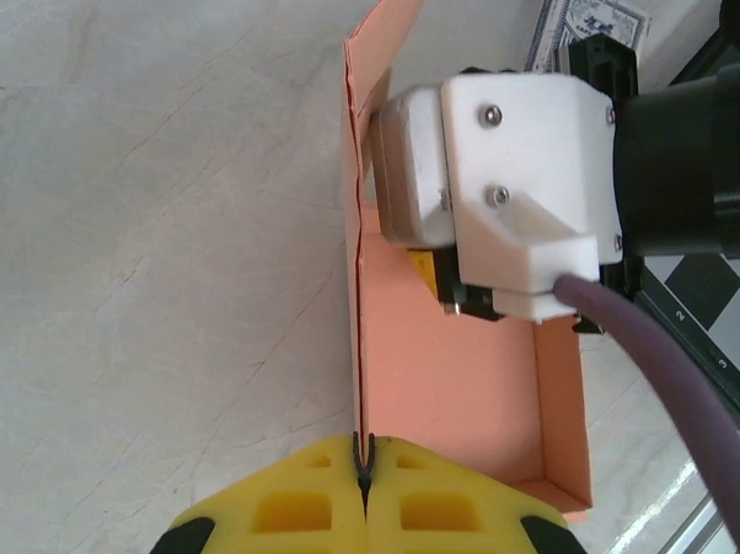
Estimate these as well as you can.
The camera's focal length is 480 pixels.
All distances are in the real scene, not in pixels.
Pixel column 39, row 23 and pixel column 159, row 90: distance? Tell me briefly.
About 6 centimeters apart.
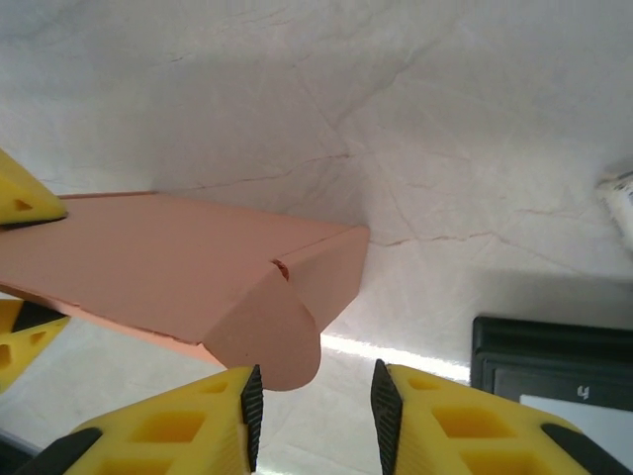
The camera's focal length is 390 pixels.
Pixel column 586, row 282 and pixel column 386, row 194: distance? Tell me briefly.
About 10 centimeters apart.
